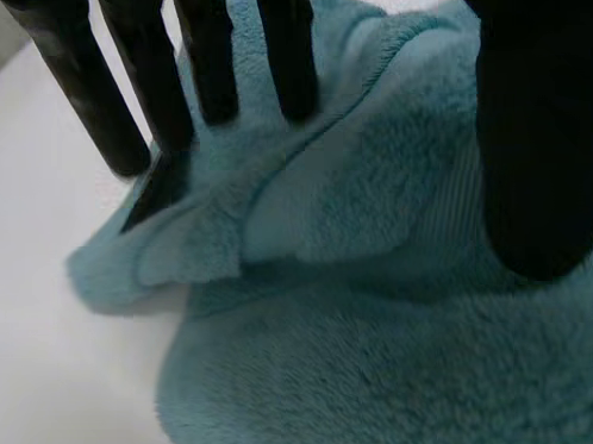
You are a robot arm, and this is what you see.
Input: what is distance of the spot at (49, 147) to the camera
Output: I'd say 43.4 cm.
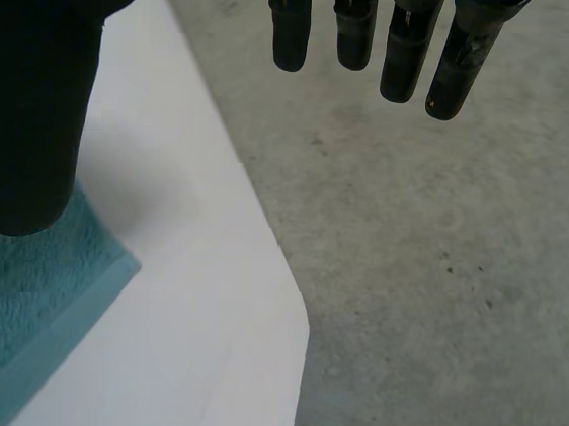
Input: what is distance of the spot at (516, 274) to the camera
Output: I'd say 53.7 cm.
